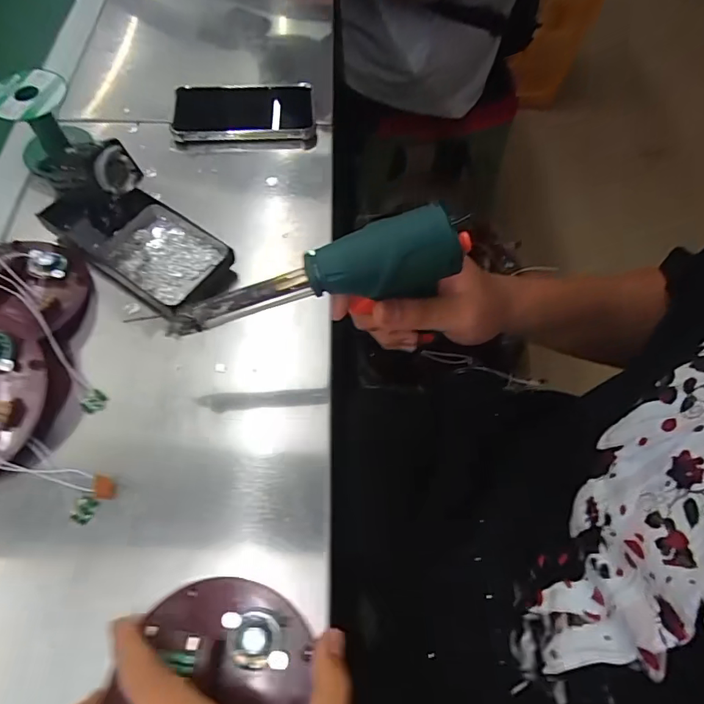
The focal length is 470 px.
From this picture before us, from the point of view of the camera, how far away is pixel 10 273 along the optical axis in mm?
339

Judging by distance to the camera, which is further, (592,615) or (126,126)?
(126,126)

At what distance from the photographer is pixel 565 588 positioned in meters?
0.291

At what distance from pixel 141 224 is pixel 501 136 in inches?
42.38

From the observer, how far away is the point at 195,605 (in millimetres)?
286

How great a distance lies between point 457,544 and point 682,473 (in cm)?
18.2

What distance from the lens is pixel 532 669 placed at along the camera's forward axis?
0.969 ft

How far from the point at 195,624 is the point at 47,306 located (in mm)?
252

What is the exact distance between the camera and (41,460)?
1.050ft

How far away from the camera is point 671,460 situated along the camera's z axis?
0.235 meters

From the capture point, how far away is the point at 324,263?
0.881 feet

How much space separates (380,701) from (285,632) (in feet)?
0.424

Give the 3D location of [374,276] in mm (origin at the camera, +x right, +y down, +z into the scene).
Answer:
(12, -44, 270)

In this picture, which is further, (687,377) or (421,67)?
(421,67)

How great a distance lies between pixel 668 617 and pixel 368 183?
1100 millimetres

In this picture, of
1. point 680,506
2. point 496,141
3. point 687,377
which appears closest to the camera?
point 680,506

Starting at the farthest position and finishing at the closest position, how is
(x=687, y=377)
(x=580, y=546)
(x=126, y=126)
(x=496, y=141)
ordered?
(x=496, y=141) > (x=126, y=126) > (x=580, y=546) > (x=687, y=377)

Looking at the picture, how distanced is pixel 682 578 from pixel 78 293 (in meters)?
0.420

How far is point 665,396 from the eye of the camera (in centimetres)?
26.0

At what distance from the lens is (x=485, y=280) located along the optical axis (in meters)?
0.335

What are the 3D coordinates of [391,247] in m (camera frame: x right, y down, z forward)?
(0.022, -0.061, 0.269)

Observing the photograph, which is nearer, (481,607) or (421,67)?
(481,607)

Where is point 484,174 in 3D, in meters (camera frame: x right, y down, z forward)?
(0.351, -0.484, 1.283)
